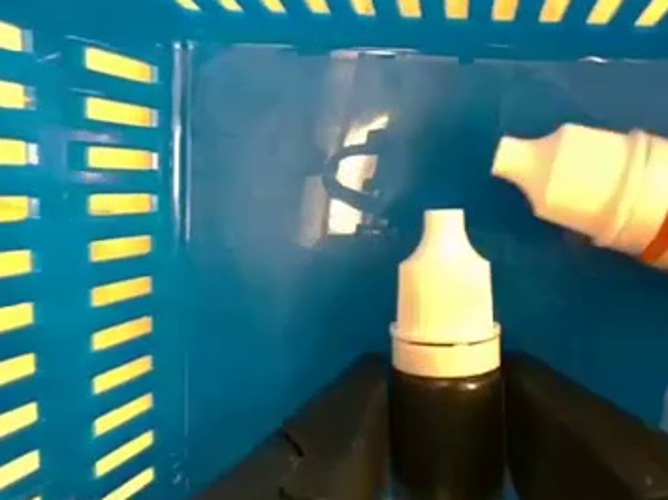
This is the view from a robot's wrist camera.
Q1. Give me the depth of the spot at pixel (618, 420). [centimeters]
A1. approximately 7.3 cm

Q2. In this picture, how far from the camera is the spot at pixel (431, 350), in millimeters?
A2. approximately 93 mm

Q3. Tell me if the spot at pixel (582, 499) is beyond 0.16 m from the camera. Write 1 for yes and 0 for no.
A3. 0

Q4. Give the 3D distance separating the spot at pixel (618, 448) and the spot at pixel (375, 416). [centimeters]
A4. approximately 3.2 cm

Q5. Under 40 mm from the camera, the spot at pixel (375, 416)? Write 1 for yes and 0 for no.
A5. 0

